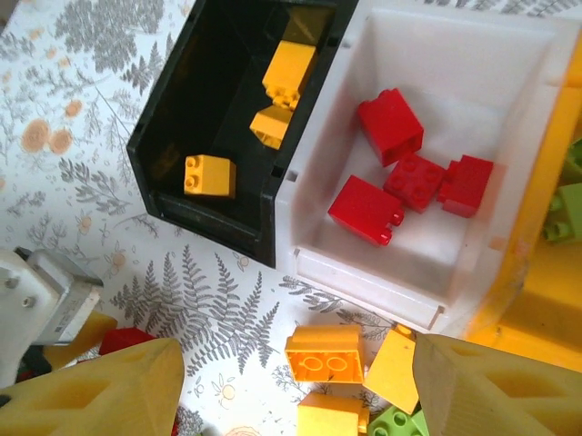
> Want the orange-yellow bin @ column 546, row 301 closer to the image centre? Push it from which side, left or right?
Right
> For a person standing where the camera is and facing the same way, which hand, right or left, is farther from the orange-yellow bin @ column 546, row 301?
Left
